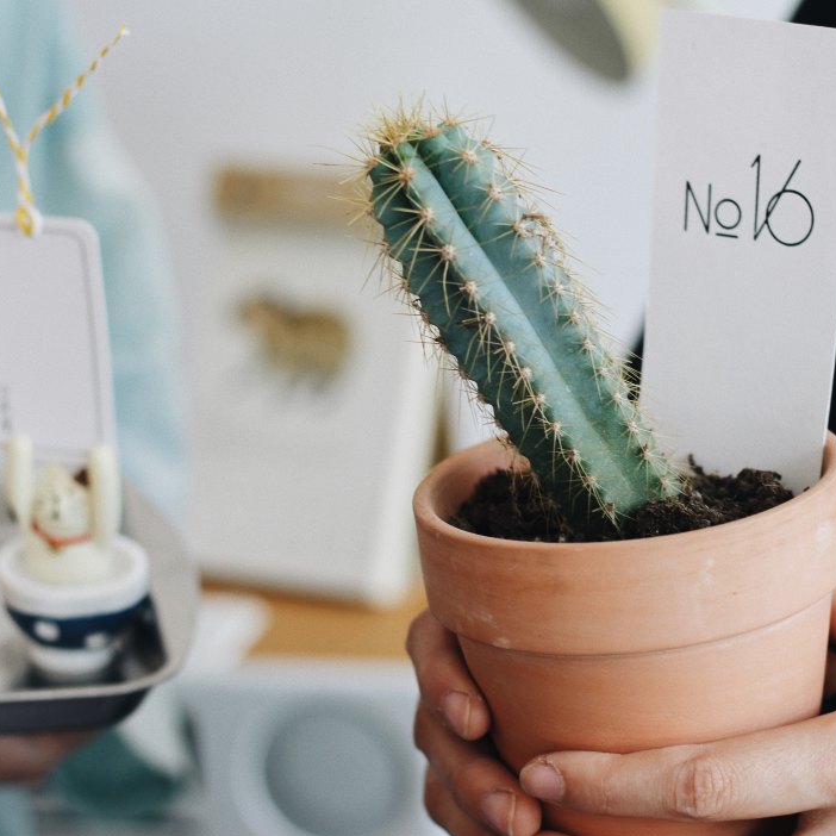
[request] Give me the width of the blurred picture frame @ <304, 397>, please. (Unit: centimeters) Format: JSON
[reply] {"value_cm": 12.8}
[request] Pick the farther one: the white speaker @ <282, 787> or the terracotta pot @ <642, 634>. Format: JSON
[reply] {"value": "white speaker"}
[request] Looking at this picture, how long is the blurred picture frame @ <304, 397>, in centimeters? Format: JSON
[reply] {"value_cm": 22.4}
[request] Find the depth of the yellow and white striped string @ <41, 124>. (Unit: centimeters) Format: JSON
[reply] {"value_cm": 40.3}
